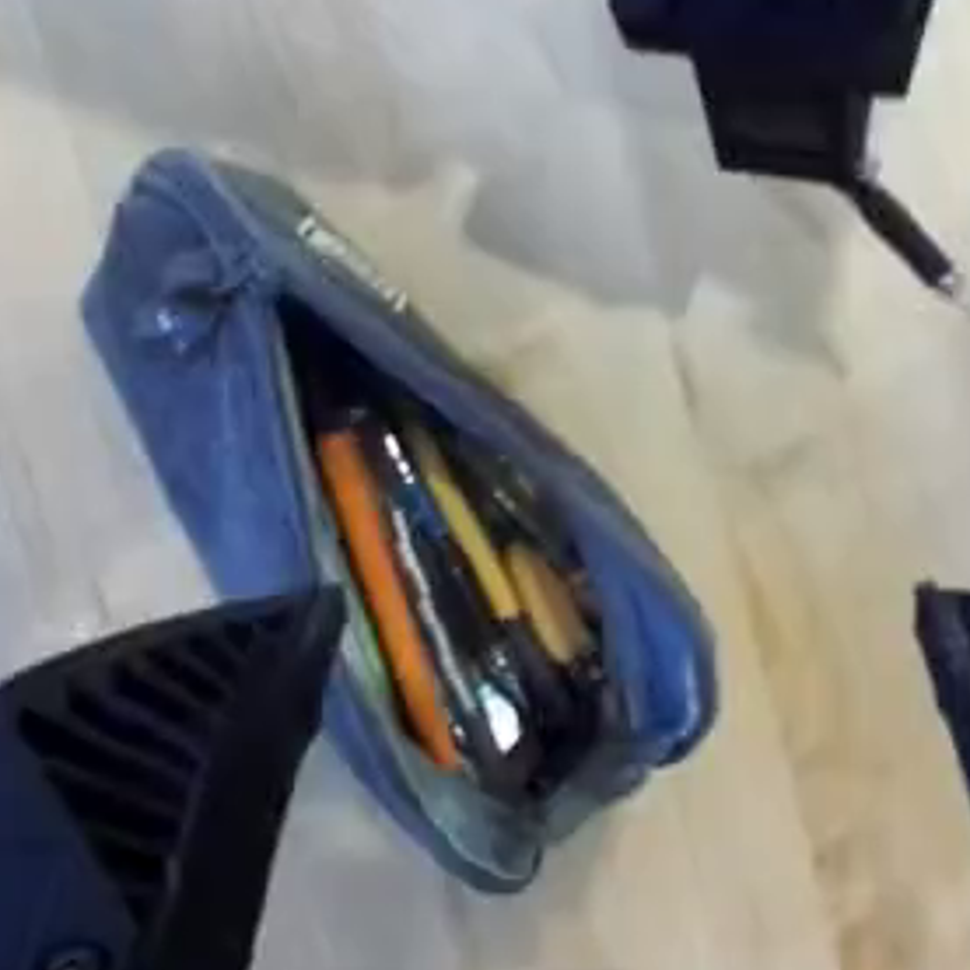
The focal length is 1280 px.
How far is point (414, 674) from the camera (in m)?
0.394
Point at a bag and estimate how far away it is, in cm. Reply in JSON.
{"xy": [201, 351], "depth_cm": 34.2}
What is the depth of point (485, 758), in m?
0.407
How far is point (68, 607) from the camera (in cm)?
38.5
